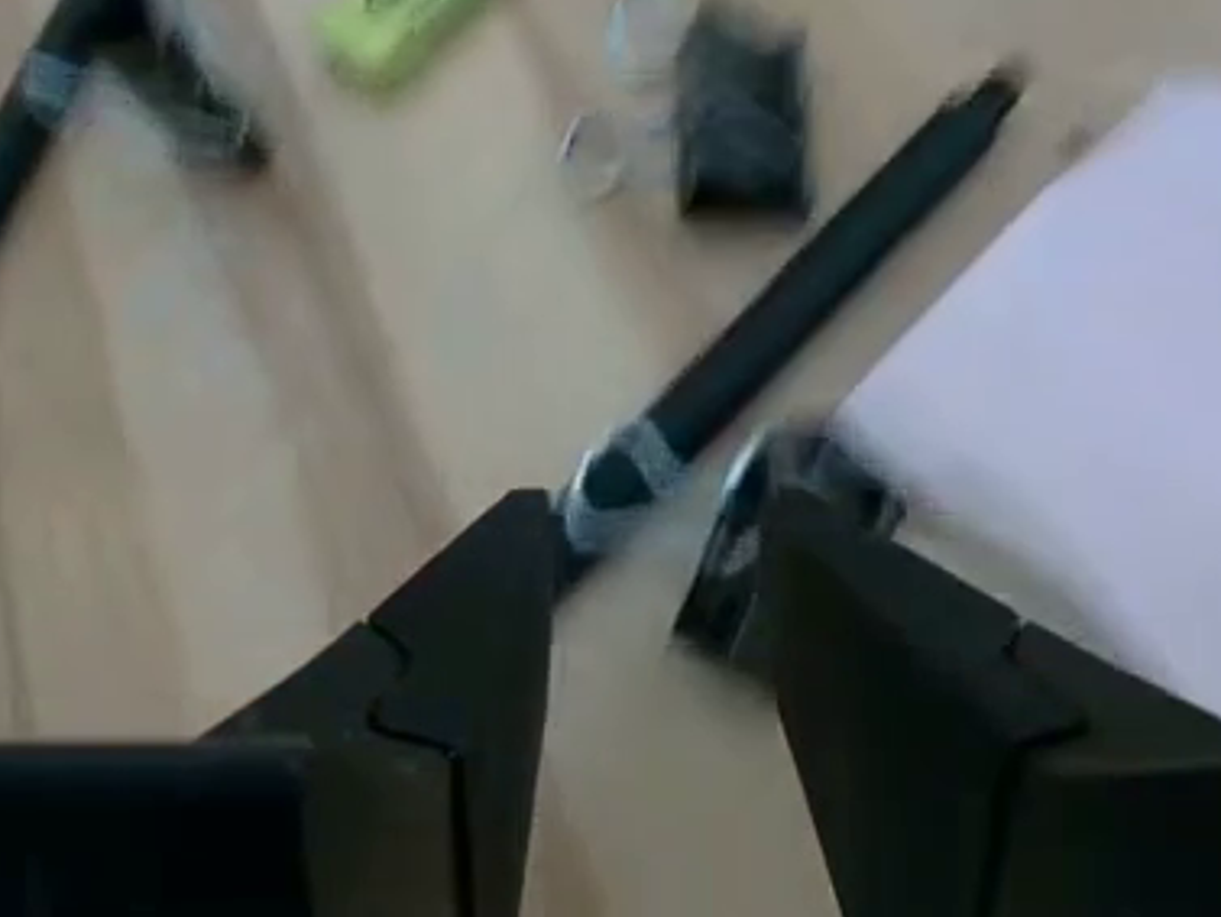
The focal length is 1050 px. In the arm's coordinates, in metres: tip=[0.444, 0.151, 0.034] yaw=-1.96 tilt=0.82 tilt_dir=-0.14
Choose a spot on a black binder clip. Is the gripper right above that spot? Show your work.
Black binder clip: at (733, 542)
Going straight down, the gripper lands at: (695, 599)
Offset right in the picture ≈ 0.006 m
Offset up in the picture ≈ 0.008 m
Picture right, in the arm's axes = (cos(yaw), sin(yaw)) = (cos(-1.96), sin(-1.96)) = (-0.379, -0.925)
Picture up, in the arm's axes = (-sin(yaw), cos(yaw)) = (0.925, -0.379)
Move = offset right × picture right + offset up × picture up = 0.006 × (-0.379, -0.925) + 0.008 × (0.925, -0.379) = (0.005, -0.009) m
Goal = tip + move = (0.444, 0.151) + (0.005, -0.009) = (0.449, 0.142) m
Distance to move = √(0.005² + (-0.009)²) = 0.010 m
Lined up (within 0.02 m)? 0.010 < 0.02, so yes
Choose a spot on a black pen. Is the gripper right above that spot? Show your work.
Black pen: at (808, 296)
Going straight down, the gripper lands at: (695, 599)
Offset right in the picture ≈ 0.018 m
Offset up in the picture ≈ 0.042 m
Picture right, in the arm's axes = (cos(yaw), sin(yaw)) = (cos(-1.96), sin(-1.96)) = (-0.379, -0.925)
Picture up, in the arm's axes = (-sin(yaw), cos(yaw)) = (0.925, -0.379)
Move = offset right × picture right + offset up × picture up = 0.018 × (-0.379, -0.925) + 0.042 × (0.925, -0.379) = (0.032, -0.033) m
Goal = tip + move = (0.444, 0.151) + (0.032, -0.033) = (0.476, 0.118) m
Distance to move = √(0.032² + (-0.033)²) = 0.046 m
Lined up (within 0.02 m)? 0.046 ≥ 0.02, so no
